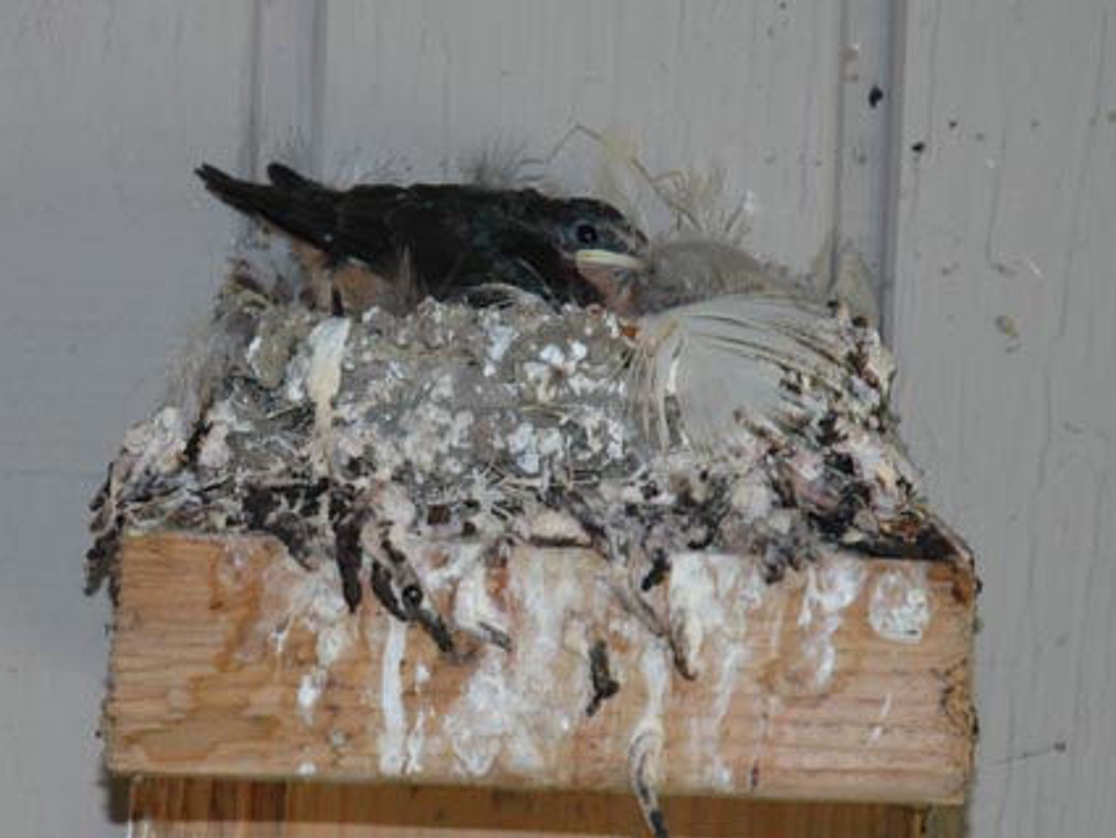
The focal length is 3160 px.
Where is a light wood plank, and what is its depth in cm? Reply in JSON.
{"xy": [523, 707], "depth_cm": 70.9}
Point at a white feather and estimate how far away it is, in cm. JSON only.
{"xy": [749, 369], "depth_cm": 78.2}
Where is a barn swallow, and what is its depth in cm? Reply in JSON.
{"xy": [445, 237], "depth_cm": 91.1}
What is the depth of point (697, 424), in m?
0.77
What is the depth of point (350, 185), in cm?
91.4
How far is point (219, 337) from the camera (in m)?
0.81
